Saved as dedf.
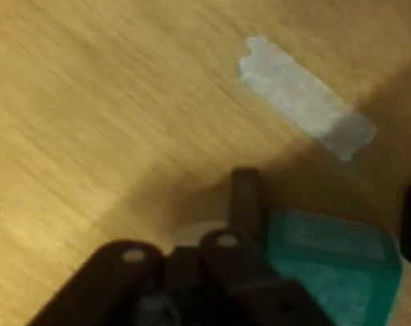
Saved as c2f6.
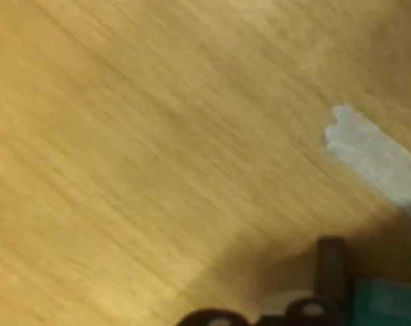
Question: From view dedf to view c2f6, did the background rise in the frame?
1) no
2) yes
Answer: 1

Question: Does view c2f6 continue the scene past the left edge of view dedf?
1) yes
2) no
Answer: 1

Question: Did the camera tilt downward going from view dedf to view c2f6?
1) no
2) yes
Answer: 1

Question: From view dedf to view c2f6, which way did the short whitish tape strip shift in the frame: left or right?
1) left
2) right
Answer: 2

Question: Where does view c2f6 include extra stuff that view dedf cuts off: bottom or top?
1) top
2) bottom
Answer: 1

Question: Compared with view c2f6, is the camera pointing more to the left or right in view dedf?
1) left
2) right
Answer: 2

